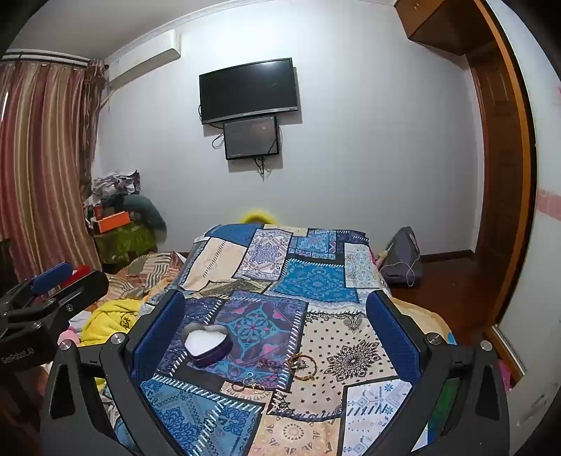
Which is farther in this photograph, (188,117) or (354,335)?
(188,117)

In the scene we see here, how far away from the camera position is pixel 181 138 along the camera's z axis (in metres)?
1.563

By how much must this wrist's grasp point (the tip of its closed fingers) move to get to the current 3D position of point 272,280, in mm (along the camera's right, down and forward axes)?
(-4, 129, 598)

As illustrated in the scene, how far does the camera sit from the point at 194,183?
5.495ft

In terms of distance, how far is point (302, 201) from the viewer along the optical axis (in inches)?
63.70

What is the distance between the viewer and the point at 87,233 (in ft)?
4.539

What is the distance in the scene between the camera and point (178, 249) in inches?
74.58

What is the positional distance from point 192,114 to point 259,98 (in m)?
0.584

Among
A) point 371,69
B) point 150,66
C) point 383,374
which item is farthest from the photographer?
point 150,66

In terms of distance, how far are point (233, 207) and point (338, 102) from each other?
1.157 metres

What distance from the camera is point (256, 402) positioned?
26.5cm

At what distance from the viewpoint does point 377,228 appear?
5.260 ft

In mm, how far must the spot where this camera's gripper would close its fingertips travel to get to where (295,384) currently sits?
284

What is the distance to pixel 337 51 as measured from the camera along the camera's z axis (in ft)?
3.882

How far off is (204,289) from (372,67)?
1849mm

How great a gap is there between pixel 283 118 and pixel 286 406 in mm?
1611

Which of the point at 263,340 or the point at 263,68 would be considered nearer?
the point at 263,340

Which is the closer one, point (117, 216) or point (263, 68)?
point (263, 68)

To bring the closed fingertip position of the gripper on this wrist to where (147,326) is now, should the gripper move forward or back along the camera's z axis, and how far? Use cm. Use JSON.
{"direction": "back", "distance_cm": 5.3}

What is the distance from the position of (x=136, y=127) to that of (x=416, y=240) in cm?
274.6

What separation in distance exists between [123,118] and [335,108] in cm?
196.3

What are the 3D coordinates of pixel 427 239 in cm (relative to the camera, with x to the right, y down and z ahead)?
(136.6, 6.1, 156.5)

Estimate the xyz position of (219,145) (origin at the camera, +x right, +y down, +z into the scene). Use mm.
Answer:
(-422, -676, 1552)

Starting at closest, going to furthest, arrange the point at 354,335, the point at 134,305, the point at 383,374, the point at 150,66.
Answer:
the point at 383,374 < the point at 354,335 < the point at 134,305 < the point at 150,66

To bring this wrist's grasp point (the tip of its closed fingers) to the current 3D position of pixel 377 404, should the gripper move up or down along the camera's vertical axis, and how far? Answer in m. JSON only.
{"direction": "down", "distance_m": 0.207}

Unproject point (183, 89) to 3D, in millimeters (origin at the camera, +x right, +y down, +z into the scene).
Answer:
(-756, -1201, 1422)

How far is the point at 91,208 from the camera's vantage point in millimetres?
1397
